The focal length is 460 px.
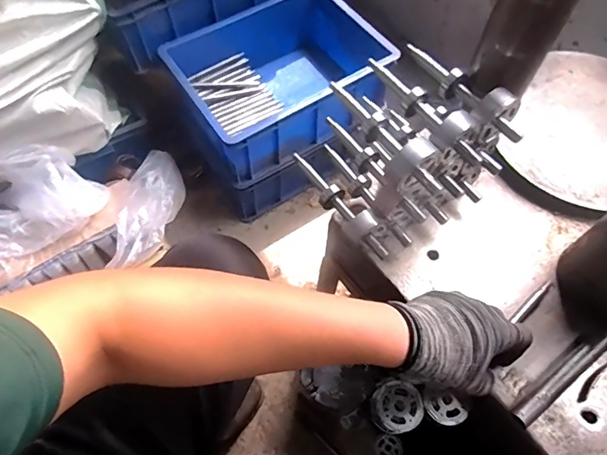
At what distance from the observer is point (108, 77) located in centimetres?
103.4

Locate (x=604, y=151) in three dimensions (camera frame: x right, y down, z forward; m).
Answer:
(0.376, -0.093, 0.594)

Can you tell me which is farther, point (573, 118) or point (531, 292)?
point (573, 118)

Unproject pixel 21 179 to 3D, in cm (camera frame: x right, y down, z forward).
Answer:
(-53.1, -8.7, 86.8)

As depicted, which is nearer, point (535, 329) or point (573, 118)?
point (535, 329)

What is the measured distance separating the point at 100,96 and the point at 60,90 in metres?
0.13

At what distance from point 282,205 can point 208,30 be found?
1.316ft

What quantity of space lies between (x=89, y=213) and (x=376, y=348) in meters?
0.72

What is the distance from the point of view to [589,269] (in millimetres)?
491

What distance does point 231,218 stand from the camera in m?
1.07

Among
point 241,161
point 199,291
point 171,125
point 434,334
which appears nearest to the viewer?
point 199,291

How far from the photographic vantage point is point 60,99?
33.74 inches

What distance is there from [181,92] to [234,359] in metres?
0.77

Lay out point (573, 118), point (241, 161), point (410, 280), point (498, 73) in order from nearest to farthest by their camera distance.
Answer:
1. point (498, 73)
2. point (410, 280)
3. point (573, 118)
4. point (241, 161)

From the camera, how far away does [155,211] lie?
891 millimetres

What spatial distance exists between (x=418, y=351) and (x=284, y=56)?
2.993 ft

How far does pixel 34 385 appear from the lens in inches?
10.07

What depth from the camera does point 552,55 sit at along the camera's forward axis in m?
0.69

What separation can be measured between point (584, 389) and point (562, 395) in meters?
0.02

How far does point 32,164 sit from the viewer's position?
86.1cm

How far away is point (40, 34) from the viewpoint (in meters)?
0.77

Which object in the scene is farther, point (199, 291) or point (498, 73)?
point (498, 73)

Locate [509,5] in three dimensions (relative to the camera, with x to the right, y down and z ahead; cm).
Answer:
(17.9, -19.2, 41.9)
